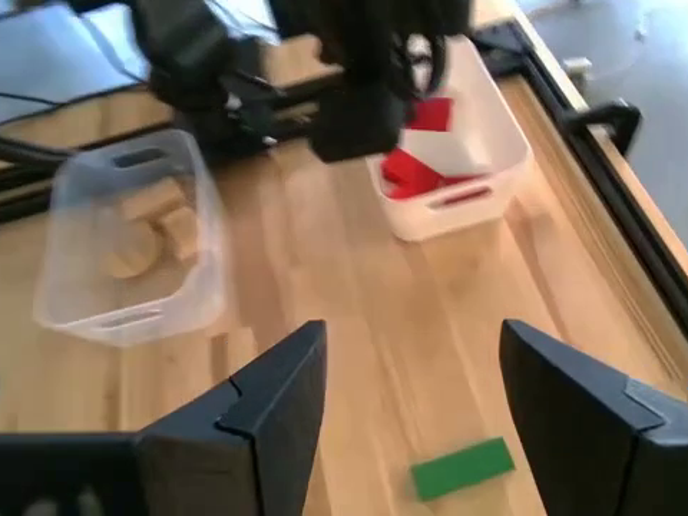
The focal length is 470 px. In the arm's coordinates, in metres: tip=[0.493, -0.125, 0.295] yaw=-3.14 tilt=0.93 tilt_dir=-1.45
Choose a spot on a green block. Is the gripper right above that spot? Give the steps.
Green block: at (465, 466)
Spot straight below the gripper: (445, 481)
Offset right in the picture ≈ 0.015 m
Offset up in the picture ≈ 0.011 m
Picture right, in the arm's axes = (cos(yaw), sin(yaw)) = (cos(-3.14), sin(-3.14)) = (-1.000, -0.002)
Picture up, in the arm's axes = (-sin(yaw), cos(yaw)) = (0.002, -1.000)
Move = offset right × picture right + offset up × picture up = 0.015 × (-1.000, -0.002) + 0.011 × (0.002, -1.000) = (-0.015, -0.011) m
Target = tip + move = (0.493, -0.125) + (-0.015, -0.011) = (0.478, -0.136) m
Length of the move = √((-0.015)² + (-0.011)²) = 0.019 m
Lined up (within 0.02 m)? 0.019 < 0.02, so yes
